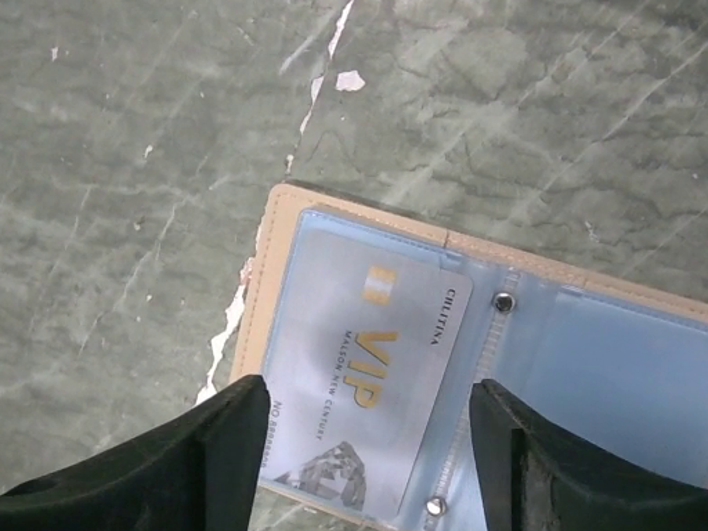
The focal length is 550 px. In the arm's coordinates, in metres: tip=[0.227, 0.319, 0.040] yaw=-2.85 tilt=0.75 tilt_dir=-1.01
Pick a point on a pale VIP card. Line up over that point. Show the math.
Pale VIP card: at (368, 320)
Spot straight below the gripper: (395, 366)
Error right in the picture ~ -0.008 m
Error up in the picture ~ 0.015 m
Picture right, in the arm's axes = (cos(yaw), sin(yaw)) = (cos(-2.85), sin(-2.85)) = (-0.958, -0.287)
Picture up, in the arm's axes = (-sin(yaw), cos(yaw)) = (0.287, -0.958)
Move = error right * picture right + error up * picture up = -0.008 * (-0.958, -0.287) + 0.015 * (0.287, -0.958) = (0.012, -0.012) m
Goal = tip + move = (0.227, 0.319) + (0.012, -0.012) = (0.239, 0.307) m
Distance to move = sqrt(0.012**2 + (-0.012)**2) = 0.017 m
Lined up to begin with (within 0.02 m)? 0.017 < 0.02, so yes
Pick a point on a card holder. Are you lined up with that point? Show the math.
Card holder: at (657, 375)
Spot straight below the gripper: (395, 366)
Error right in the picture ~ 0.077 m
Error up in the picture ~ 0.001 m
Picture right, in the arm's axes = (cos(yaw), sin(yaw)) = (cos(-2.85), sin(-2.85)) = (-0.958, -0.287)
Picture up, in the arm's axes = (-sin(yaw), cos(yaw)) = (0.287, -0.958)
Move = error right * picture right + error up * picture up = 0.077 * (-0.958, -0.287) + 0.001 * (0.287, -0.958) = (-0.073, -0.023) m
Goal = tip + move = (0.227, 0.319) + (-0.073, -0.023) = (0.154, 0.296) m
Distance to move = sqrt((-0.073)**2 + (-0.023)**2) = 0.077 m
Lined up (within 0.02 m)? 0.077 >= 0.02, so no
